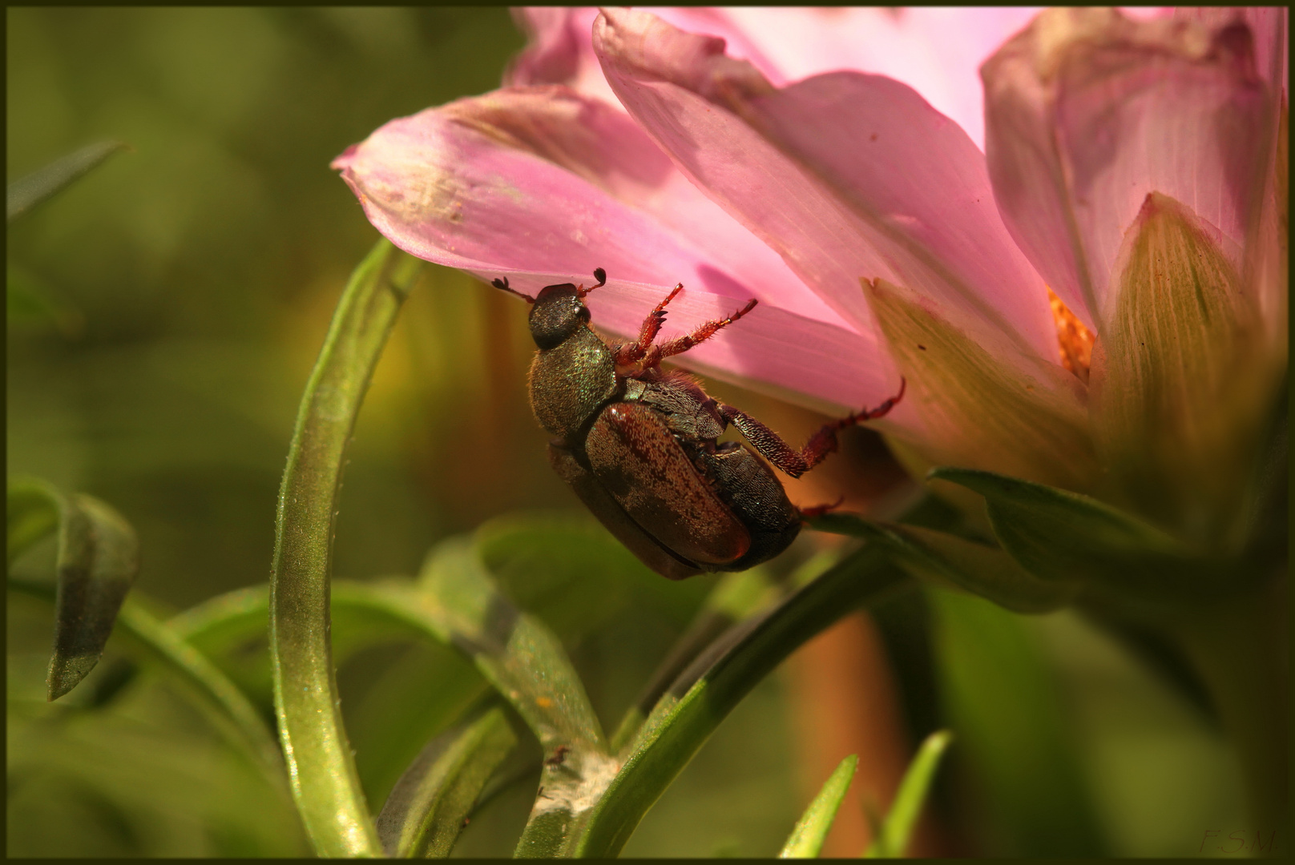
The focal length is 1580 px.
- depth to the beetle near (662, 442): 4.5 centimeters
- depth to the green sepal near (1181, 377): 3.5 centimeters
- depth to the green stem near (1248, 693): 4.2 centimeters
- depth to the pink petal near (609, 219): 3.8 centimeters
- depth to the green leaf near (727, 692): 3.5 centimeters
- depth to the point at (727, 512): 4.3 centimeters
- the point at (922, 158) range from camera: 3.4 centimeters
